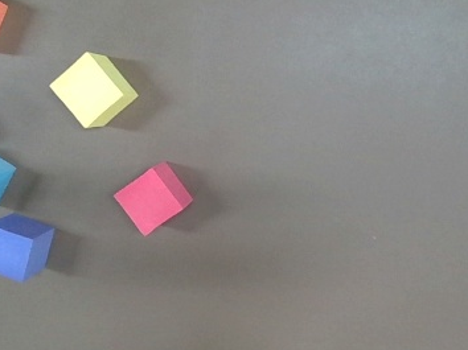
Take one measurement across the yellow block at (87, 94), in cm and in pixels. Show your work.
True span ≈ 7.0 cm
Endpoints: (70, 109), (117, 70)
Span in pixels = √((117 − 70)² + (109 − 70)²) = 61 px
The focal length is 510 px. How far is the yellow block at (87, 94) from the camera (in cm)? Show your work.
Distance = focal length × true span ÷ span in pixels = 510 × 7.0 ÷ 61 = 58.5 cm
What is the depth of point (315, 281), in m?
0.681
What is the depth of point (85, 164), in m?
0.659
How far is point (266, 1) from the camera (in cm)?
60.8
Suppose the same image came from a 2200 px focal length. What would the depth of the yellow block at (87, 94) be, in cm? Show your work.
Distance = focal length × true span ÷ span in pixels = 2200 × 7.0 ÷ 61 = 252.5 cm
